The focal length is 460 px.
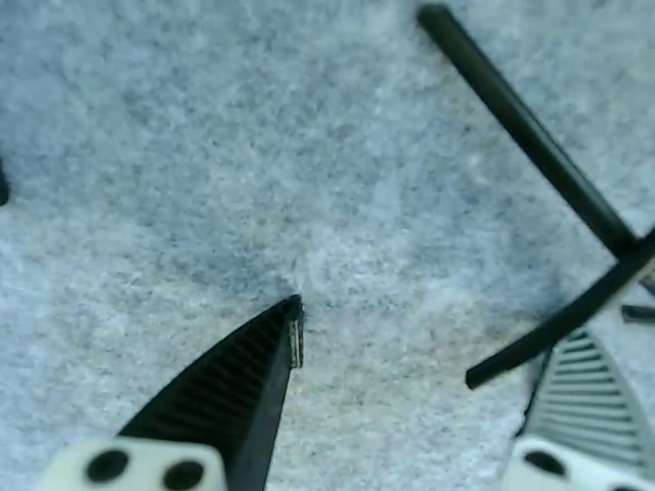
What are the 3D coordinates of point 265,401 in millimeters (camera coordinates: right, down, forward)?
(-12, 32, 95)

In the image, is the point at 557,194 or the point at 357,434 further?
the point at 357,434

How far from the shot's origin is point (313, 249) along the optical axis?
10.7 cm

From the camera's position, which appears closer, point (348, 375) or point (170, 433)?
point (170, 433)

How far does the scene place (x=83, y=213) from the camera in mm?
104

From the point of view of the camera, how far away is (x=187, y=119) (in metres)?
0.09

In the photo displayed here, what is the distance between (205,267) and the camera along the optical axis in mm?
112

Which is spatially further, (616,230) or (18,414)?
(18,414)

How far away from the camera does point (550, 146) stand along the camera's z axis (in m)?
0.09

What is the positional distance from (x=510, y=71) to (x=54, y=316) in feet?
0.40

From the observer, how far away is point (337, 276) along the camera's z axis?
0.11 metres

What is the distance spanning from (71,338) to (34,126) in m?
0.06

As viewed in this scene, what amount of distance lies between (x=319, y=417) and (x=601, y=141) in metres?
0.11

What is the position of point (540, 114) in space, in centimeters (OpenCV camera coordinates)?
(4.0, -2.5, 8.7)

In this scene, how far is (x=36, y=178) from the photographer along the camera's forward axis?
100 mm

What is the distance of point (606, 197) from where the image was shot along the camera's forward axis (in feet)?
0.32

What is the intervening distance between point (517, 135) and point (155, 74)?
0.225ft

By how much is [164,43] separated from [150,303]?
2.54 inches

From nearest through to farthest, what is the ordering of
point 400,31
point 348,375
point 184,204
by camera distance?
point 400,31, point 184,204, point 348,375

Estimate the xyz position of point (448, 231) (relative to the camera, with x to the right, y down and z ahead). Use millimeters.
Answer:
(27, -3, 103)

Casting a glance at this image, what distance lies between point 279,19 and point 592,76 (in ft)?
0.18

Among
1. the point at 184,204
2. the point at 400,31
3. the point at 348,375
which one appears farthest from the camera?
the point at 348,375

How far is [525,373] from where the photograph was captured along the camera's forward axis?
128mm
